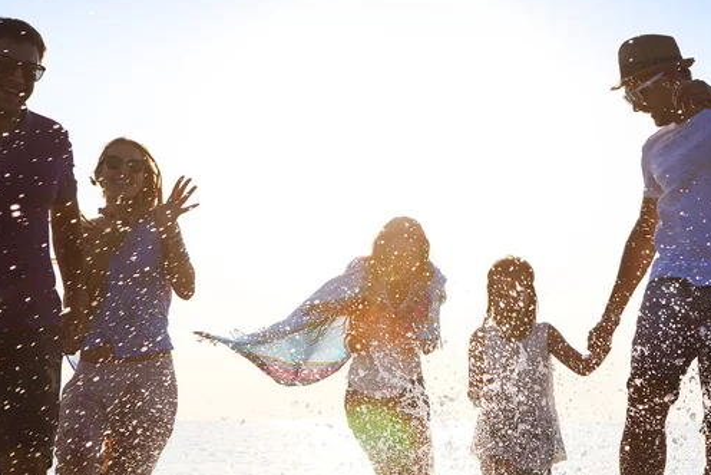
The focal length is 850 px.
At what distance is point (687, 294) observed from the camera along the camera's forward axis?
424 centimetres

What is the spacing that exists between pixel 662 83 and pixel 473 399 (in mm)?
2856

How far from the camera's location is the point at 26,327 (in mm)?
3515

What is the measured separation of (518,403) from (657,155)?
2.33 meters

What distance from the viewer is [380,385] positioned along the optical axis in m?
5.60

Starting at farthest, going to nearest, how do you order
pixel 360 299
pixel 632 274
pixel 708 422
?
pixel 360 299
pixel 632 274
pixel 708 422

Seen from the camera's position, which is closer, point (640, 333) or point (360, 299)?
point (640, 333)

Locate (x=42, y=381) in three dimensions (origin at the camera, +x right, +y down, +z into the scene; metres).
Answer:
(-1.27, 0.58, 3.49)

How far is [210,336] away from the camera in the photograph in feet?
19.5

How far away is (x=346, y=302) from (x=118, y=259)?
168 cm

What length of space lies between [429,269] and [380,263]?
1.18 feet

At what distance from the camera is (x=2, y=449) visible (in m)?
3.41

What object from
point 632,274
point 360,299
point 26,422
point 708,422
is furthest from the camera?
point 360,299

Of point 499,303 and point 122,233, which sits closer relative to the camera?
point 122,233

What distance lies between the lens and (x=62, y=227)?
12.8 ft

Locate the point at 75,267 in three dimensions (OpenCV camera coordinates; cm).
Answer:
(-130, 14, 398)

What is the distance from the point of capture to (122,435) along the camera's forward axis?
470 centimetres

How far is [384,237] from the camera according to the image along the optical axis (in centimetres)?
597

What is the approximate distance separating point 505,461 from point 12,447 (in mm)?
3699

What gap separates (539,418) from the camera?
20.2 feet

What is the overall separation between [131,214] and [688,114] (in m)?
3.19

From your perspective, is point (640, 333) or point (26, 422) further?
point (640, 333)

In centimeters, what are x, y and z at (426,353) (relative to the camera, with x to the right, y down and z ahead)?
(49, 80, 585)
